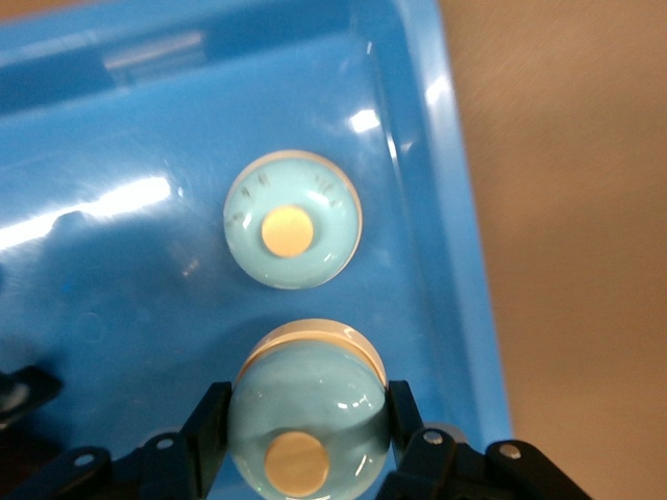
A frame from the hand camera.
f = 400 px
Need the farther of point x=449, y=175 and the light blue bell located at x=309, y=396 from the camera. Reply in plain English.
Point x=449, y=175 is the more distant one.
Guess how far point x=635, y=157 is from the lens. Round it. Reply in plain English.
Approximately 20 cm.
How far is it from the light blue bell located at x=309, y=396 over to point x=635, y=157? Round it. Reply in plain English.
Estimated: 20 cm.
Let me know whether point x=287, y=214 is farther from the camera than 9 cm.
Yes
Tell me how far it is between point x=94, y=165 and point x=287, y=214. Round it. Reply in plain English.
Close to 11 cm.
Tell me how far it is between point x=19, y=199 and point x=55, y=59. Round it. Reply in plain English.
Roughly 7 cm in a straight line.
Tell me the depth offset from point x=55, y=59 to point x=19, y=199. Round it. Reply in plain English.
3 cm behind.
